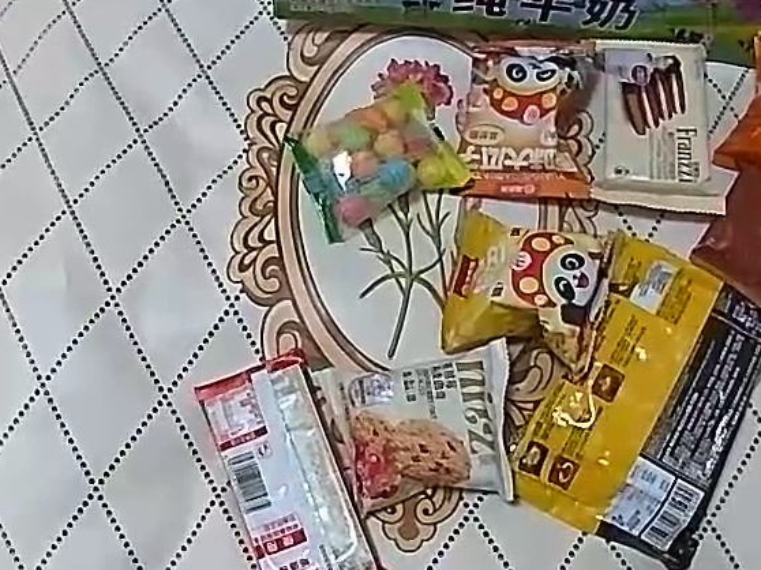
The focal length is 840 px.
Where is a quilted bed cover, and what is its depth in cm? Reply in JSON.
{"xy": [74, 243], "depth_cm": 38.5}
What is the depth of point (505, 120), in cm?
40.3
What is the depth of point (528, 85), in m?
0.406
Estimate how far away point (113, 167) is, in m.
0.396
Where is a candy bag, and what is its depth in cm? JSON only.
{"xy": [381, 158], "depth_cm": 39.6}
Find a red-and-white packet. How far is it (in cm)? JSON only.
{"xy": [292, 482], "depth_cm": 36.3}
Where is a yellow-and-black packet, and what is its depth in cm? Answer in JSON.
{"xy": [647, 407], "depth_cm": 36.1}
